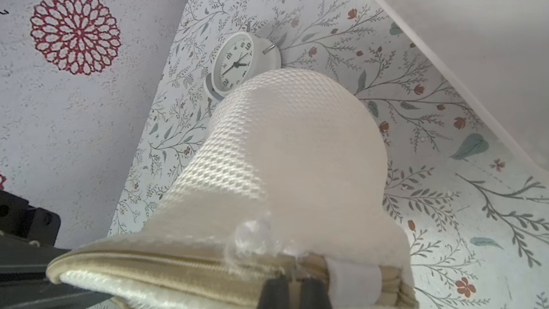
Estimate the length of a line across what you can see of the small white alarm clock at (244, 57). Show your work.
Real span ≈ 13.0 cm
Opposite edges: (206, 78), (272, 42)
Span in pixels = sqrt((272 - 206)^2 + (78 - 42)^2) = 75 px
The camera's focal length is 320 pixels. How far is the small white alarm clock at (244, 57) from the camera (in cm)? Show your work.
Distance from the camera = focal length * real span / span in pixels = 320 * 13.0 / 75 = 55.5 cm
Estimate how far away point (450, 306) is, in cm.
27.5
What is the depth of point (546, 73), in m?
0.28
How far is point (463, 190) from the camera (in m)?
0.30
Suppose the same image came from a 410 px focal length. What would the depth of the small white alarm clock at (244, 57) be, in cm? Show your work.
Distance from the camera = focal length * real span / span in pixels = 410 * 13.0 / 75 = 71.1 cm
